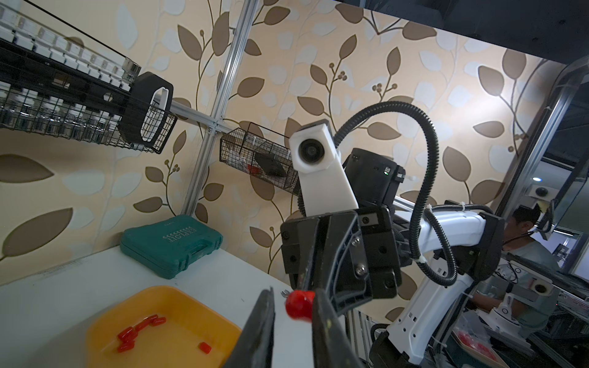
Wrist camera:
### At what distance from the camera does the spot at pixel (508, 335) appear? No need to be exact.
988 mm

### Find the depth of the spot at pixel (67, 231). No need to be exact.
479 mm

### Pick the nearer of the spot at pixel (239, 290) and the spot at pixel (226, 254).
the spot at pixel (239, 290)

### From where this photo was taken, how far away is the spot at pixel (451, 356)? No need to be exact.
677 mm

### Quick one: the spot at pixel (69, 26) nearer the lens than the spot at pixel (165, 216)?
yes

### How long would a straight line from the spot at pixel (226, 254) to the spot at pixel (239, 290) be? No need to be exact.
175 mm

